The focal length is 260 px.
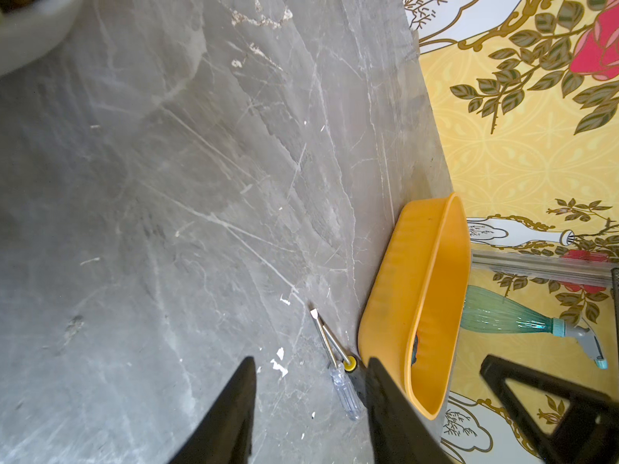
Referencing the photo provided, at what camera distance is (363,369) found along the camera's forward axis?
0.929 feet

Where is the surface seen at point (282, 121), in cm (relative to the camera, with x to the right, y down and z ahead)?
(-2.1, -8.1, 20.0)

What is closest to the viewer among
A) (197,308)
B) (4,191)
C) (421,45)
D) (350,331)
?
(4,191)

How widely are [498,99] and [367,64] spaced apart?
290 mm

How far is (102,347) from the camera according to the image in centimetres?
12.6

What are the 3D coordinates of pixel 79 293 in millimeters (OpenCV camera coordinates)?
(-105, 26, 118)

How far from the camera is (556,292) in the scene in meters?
0.678

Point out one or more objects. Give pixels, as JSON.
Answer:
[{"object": "clear-handled driver", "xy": [344, 386]}]

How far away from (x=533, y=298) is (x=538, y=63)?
578 mm

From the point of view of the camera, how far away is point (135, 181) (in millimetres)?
131

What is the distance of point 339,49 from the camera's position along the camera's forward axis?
0.812ft

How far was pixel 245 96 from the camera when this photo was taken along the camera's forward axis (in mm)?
175

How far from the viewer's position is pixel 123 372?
0.436ft

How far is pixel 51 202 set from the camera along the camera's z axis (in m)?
0.109

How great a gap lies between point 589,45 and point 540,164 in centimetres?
20.6

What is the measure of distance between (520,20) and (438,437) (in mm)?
726

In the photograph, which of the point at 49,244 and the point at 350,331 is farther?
the point at 350,331

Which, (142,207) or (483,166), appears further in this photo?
(483,166)
